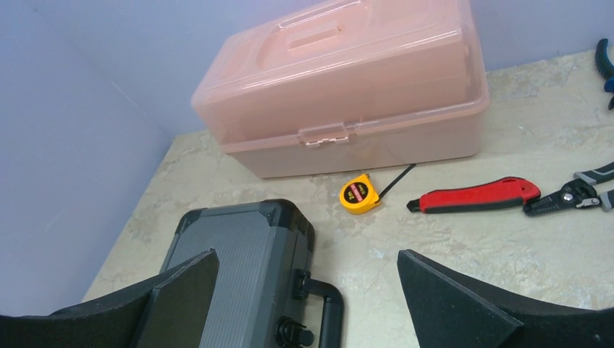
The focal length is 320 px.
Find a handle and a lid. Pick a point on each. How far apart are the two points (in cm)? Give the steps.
Handle: at (508, 192), depth ≈ 39.4 cm
Lid: at (316, 76), depth ≈ 40.0 cm
Gap in the image plane ≈ 28.4 cm
Depth gap = 40.0 - 39.4 = 0.6 cm
Straight-line distance = √(gap in the image plane² + depth gap²) = √(28.4² + 0.6²) = 28.4 cm
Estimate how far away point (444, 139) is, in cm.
43.5
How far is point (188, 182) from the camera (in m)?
0.74
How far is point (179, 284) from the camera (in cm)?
10.1
